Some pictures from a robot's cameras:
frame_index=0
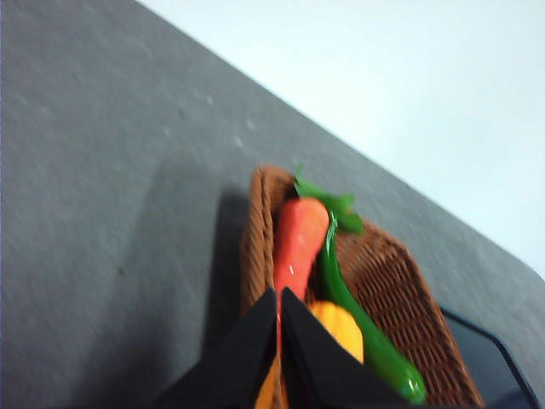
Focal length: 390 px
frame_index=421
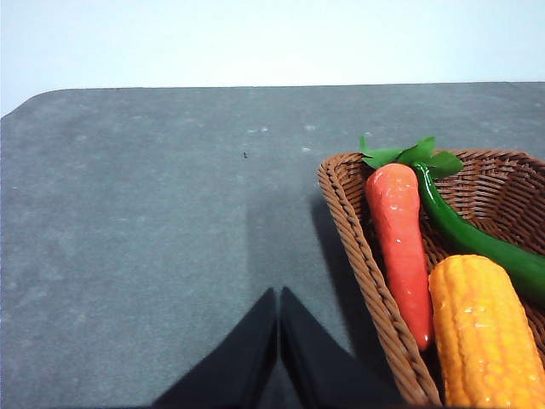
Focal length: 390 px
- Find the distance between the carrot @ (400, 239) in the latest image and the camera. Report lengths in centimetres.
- Around 26.7cm.
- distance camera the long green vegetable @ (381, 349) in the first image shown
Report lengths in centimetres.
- Maybe 29.1cm.
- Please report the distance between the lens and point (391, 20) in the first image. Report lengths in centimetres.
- I'd estimate 67.4cm.
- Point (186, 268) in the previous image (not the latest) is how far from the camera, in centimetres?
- About 28.6cm from the camera.
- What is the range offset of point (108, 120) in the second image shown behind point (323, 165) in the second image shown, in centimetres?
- Approximately 25.1cm.
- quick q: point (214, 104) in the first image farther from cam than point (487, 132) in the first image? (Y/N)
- N
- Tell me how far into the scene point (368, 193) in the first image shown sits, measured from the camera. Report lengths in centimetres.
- Around 67.5cm.
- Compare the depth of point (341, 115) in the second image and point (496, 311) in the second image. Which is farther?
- Farther: point (341, 115) in the second image
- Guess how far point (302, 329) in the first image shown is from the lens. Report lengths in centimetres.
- 9.6cm.
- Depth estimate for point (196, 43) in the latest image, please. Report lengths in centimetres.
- 66.7cm, roughly.
